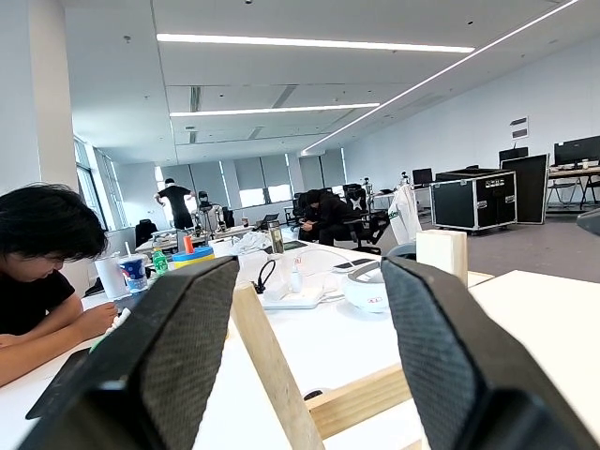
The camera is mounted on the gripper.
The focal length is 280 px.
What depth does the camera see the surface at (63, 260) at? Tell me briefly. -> It's 73.5 cm away.
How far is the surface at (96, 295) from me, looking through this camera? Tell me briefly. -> 119.4 cm from the camera.
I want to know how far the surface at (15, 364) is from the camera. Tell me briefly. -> About 59.9 cm from the camera.
